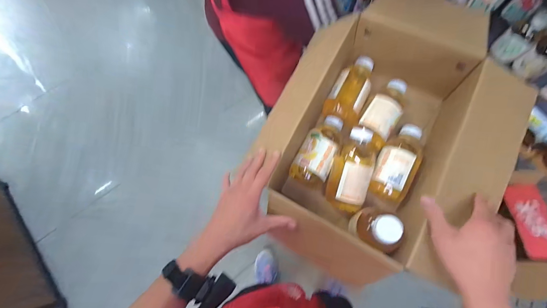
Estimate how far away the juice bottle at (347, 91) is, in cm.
60.4
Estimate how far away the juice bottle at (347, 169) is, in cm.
53.8
